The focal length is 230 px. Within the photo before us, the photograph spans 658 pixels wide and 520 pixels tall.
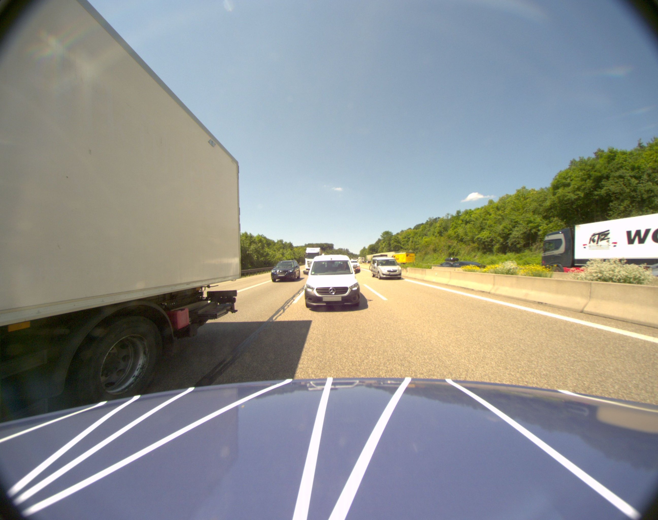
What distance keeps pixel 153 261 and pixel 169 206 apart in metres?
0.81

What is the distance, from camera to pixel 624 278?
19.6ft

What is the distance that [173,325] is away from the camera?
330cm

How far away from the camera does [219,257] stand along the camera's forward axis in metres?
4.48

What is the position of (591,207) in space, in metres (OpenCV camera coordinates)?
(40.39, -8.45, 35.79)

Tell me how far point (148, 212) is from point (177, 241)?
0.60 metres

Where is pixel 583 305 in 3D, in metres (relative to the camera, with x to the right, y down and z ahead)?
(6.69, 1.12, 6.10)

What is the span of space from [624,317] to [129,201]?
9.38 m

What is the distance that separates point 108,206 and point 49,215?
1.73 ft

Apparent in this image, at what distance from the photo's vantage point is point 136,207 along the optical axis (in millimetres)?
2609

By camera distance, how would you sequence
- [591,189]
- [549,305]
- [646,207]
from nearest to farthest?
[549,305], [646,207], [591,189]

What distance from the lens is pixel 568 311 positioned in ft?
20.8

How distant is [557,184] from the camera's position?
3657cm

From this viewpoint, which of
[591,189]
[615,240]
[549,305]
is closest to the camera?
[549,305]

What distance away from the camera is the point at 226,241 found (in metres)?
4.83

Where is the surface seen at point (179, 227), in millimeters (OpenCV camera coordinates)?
(-2185, -509, 3355)

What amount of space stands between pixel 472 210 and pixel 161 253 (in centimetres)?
8517

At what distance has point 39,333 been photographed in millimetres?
1725

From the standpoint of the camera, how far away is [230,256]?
16.5 feet

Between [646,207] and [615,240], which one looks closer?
[615,240]

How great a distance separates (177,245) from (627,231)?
2256cm

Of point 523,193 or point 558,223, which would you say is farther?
point 523,193

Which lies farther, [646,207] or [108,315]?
[646,207]
